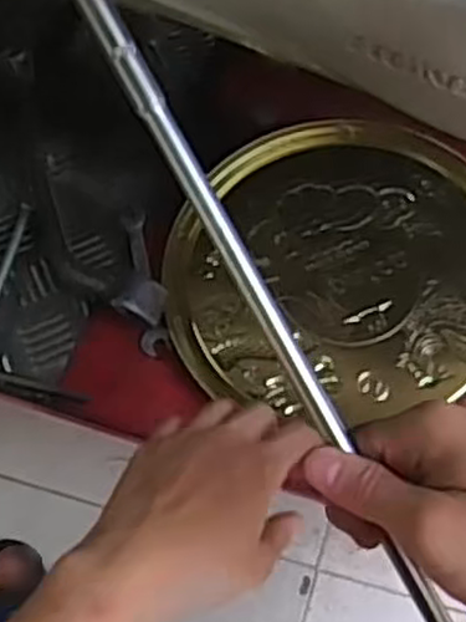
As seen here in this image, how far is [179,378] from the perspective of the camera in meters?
0.632

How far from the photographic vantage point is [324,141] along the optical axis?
0.694 metres

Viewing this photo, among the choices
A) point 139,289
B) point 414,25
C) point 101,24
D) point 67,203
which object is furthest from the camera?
point 67,203

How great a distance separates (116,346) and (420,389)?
0.219 m

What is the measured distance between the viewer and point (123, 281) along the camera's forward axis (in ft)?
2.026

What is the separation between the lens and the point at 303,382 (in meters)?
0.332

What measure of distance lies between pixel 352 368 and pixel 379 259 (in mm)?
88

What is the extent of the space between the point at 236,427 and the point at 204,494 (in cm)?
5.4

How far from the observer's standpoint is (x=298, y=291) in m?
0.644

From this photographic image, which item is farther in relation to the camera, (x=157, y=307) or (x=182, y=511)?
(x=157, y=307)

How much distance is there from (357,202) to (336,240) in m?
0.038

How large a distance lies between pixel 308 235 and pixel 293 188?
44 mm

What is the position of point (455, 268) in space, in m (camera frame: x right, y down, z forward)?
(0.162, -0.031, 0.639)

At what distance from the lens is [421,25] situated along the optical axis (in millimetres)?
381

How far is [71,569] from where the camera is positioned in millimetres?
372

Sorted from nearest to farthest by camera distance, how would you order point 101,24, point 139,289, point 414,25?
point 101,24
point 414,25
point 139,289

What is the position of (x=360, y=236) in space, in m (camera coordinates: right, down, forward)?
(0.096, -0.055, 0.657)

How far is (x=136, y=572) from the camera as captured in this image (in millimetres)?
375

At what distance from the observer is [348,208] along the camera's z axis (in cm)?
67.0

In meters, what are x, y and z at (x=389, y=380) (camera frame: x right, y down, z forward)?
(0.109, 0.048, 0.610)

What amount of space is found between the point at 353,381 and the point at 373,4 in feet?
0.954

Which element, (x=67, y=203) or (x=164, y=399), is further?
(x=67, y=203)
